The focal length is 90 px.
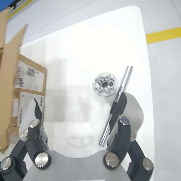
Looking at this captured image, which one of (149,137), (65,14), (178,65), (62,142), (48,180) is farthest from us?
(65,14)

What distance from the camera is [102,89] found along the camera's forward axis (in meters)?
0.23

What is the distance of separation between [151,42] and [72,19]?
3.236ft

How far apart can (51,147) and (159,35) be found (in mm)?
1107

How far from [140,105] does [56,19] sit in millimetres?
1620

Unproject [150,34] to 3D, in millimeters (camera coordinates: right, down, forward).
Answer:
(530, -491, 847)

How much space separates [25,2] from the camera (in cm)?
167.5

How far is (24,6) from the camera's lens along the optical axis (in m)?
1.66

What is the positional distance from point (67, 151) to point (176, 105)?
31.11 inches

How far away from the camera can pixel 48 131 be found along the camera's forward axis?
1.067 ft

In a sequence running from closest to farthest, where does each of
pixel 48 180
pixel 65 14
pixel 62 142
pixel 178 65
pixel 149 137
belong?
pixel 48 180
pixel 149 137
pixel 62 142
pixel 178 65
pixel 65 14

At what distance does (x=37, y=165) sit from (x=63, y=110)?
0.888 ft

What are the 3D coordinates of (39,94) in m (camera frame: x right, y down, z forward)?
(-0.187, 0.015, 0.329)

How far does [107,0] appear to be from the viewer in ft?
3.54

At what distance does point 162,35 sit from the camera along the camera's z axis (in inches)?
31.87

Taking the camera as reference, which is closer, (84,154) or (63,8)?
(84,154)

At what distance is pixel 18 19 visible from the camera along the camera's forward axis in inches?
64.53

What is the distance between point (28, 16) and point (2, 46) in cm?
199.6

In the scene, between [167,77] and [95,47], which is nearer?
[95,47]

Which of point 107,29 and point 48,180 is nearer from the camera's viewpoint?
point 48,180

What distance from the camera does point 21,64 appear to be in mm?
265

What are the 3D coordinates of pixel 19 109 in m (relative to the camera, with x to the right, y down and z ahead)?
(-0.208, 0.058, 0.255)

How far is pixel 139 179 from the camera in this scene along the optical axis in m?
0.07
